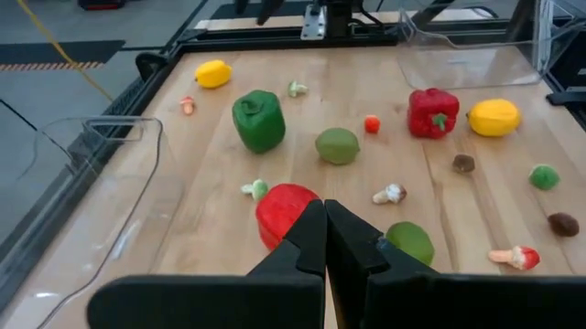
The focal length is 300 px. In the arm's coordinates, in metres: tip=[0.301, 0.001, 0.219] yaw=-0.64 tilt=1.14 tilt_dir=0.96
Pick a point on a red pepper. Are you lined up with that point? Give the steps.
Red pepper: pixel (278, 210)
Spot straight below the gripper: below the image
Offset right in the image ≈ -0.039 m
Offset up in the image ≈ 0.122 m
Image right, in the arm's axes = (cos(yaw), sin(yaw)) = (cos(-0.64), sin(-0.64)) = (0.802, -0.597)
Image up, in the arm's axes = (-sin(yaw), cos(yaw)) = (0.597, 0.802)
Move = offset right · image right + offset up · image up = -0.039 · (0.802, -0.597) + 0.122 · (0.597, 0.802) = (0.042, 0.121) m
Goal = tip + move = (0.301, 0.001) + (0.042, 0.121) = (0.343, 0.122) m
Distance to move = √(0.042² + 0.121²) = 0.128 m
Lined up (within 0.02 m)? 0.128 ≥ 0.02, so no
